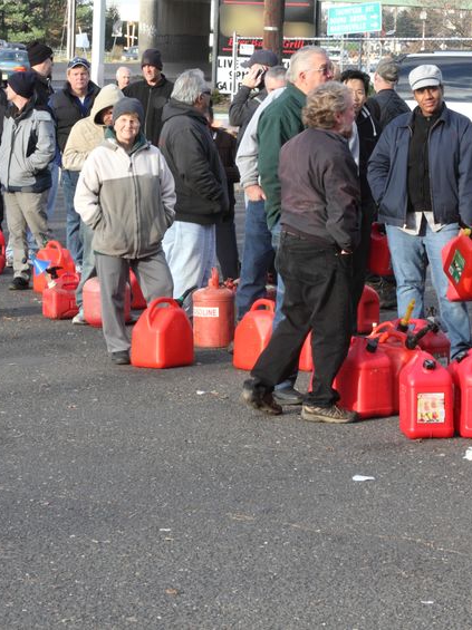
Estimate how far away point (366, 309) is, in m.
10.49
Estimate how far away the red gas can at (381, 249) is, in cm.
1077.3
